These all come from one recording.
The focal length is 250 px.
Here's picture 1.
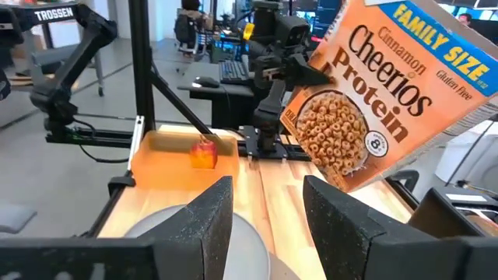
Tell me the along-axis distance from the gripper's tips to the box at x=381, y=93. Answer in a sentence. The box at x=381, y=93 is 262 millimeters ahead.
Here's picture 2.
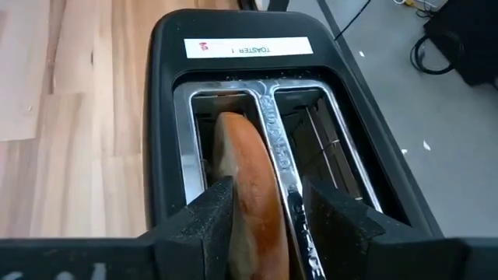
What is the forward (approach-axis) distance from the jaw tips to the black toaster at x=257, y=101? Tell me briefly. 37 millimeters in the pointing direction.
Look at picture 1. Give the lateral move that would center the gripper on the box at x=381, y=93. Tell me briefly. Around 179 millimeters right.
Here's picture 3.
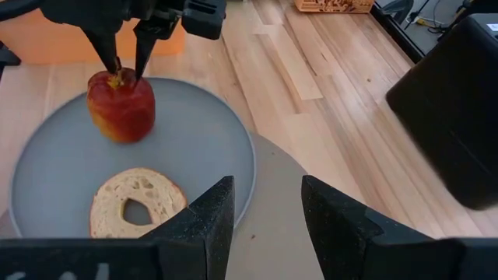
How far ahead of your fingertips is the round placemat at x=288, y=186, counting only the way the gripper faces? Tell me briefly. Estimated 191 millimeters.
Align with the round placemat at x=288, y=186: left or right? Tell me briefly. Should be right.
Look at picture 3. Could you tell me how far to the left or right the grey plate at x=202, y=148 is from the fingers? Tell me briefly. 70 millimeters left.
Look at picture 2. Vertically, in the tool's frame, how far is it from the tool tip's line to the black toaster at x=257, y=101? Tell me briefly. Looks like 28 millimeters up.
